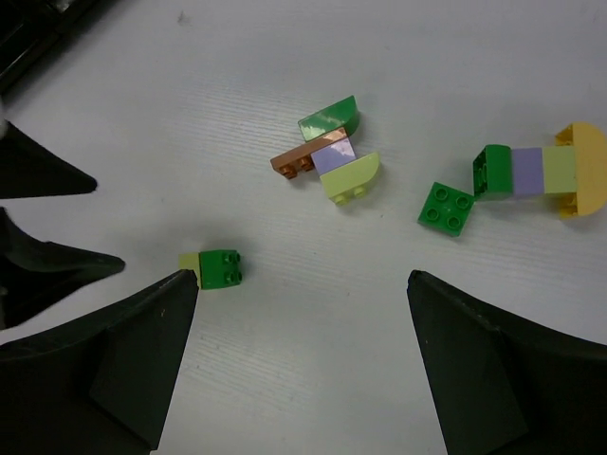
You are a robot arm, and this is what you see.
> Looking at this photo, what's the depth of the lime-and-green brick at pixel (560, 180)?
(a) 114 mm
(b) 243 mm
b
> Lateral shift needed to align the end effector with the small green-and-lime brick at pixel (220, 264)?
(a) left: 65 mm
(b) right: 65 mm
a
> lateral offset of the lime-and-green brick at pixel (560, 180) from the gripper fingers?
(a) right: 170 mm
(b) left: 170 mm
a
> How far into the scene is the green square at pixel (448, 206), counting from the camera?
(a) 829 mm
(b) 156 mm
(c) 272 mm
(d) 475 mm
c
> What distance along the pointing axis separates the jaws from the small green-and-lime brick at pixel (220, 264)?
(a) 369 mm
(b) 740 mm
(c) 92 mm
(d) 184 mm
c
> Which way is the green square at pixel (448, 206) from the gripper, left or right?
(a) right
(b) left
a
